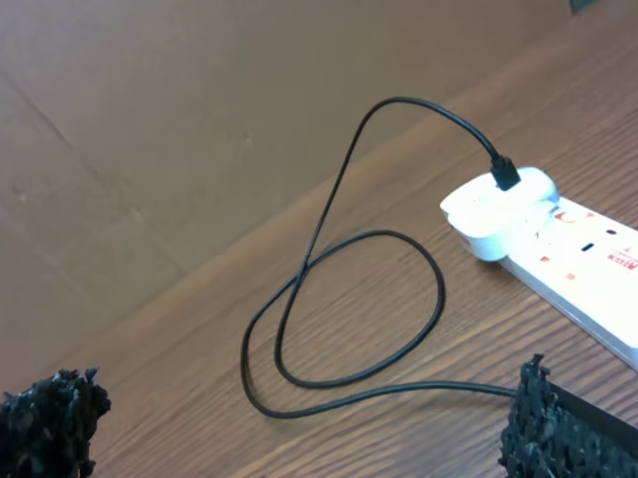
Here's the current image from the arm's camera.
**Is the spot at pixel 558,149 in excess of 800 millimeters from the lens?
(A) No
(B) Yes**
A

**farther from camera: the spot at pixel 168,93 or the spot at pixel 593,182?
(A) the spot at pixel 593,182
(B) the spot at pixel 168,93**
B

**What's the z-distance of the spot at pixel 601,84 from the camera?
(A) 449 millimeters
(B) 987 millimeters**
A

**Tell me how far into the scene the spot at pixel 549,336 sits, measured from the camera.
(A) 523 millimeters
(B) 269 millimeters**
B

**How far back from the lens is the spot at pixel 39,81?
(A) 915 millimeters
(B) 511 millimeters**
B

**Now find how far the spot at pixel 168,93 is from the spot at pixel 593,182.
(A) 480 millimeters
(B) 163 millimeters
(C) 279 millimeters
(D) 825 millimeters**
A

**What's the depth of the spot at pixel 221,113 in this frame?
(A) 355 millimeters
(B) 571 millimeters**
B

